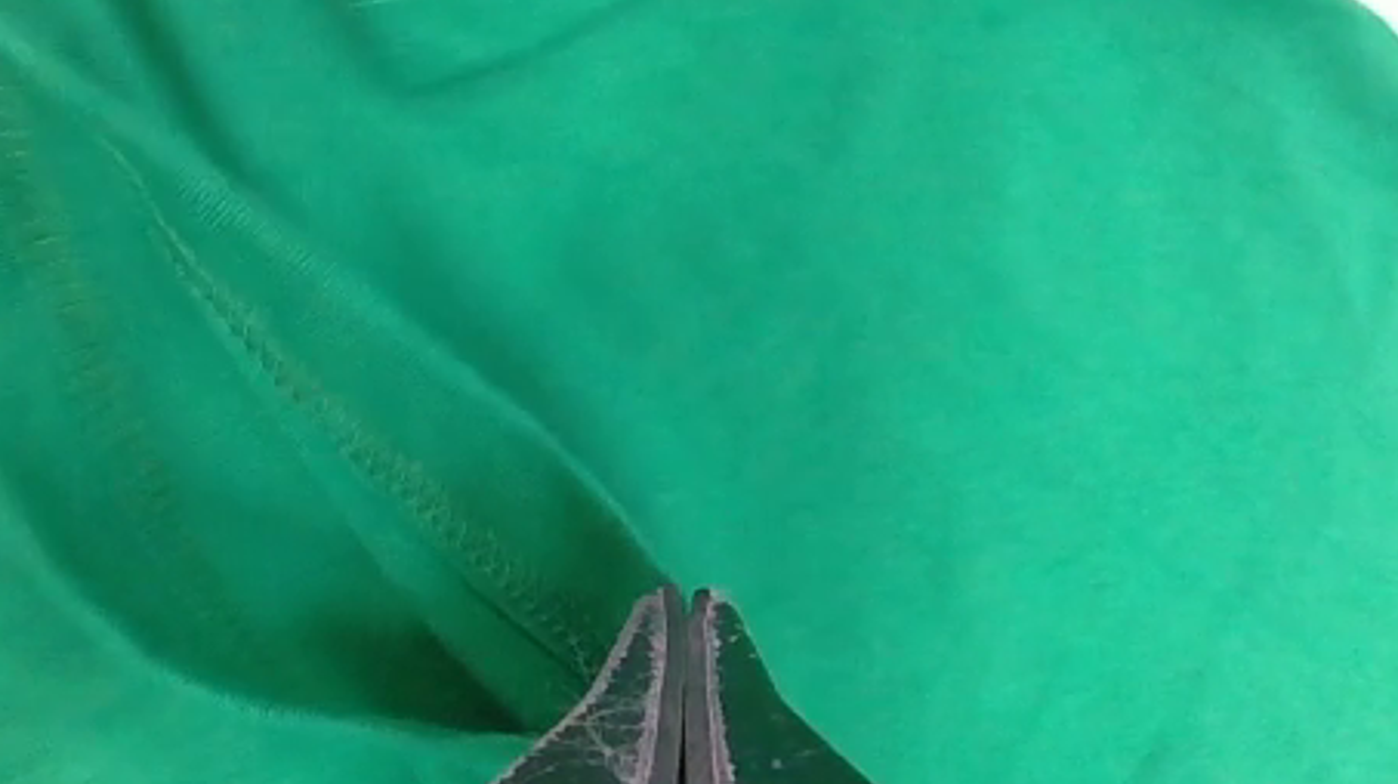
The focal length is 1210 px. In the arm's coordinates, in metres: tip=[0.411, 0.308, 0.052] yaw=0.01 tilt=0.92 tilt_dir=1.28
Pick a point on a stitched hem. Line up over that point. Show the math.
Stitched hem: pixel (449, 529)
Going straight down, the gripper lands at: (611, 604)
Offset right in the picture ≈ -0.025 m
Offset up in the picture ≈ 0.011 m
Picture right, in the arm's axes = (cos(yaw), sin(yaw)) = (cos(0.01), sin(0.01)) = (1.000, 0.010)
Picture up, in the arm's axes = (-sin(yaw), cos(yaw)) = (-0.010, 1.000)
Move = offset right × picture right + offset up × picture up = -0.025 × (1.000, 0.010) + 0.011 × (-0.010, 1.000) = (-0.025, 0.011) m
Goal = tip + move = (0.411, 0.308) + (-0.025, 0.011) = (0.386, 0.319) m
Distance to move = √((-0.025)² + 0.011²) = 0.027 m
Lined up already (within 0.02 m)? 0.027 ≥ 0.02, so no
